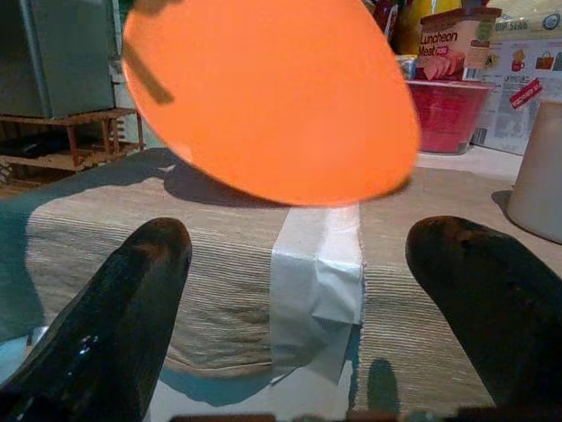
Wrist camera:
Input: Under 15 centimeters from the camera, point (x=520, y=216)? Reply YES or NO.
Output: NO
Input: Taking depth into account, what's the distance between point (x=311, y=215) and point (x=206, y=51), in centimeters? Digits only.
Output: 13.7
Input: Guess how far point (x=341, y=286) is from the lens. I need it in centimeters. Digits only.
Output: 18.4
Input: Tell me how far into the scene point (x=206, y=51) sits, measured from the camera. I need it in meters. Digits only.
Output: 0.253
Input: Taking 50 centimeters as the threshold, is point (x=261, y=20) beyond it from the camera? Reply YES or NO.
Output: NO
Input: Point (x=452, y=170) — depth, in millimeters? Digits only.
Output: 377
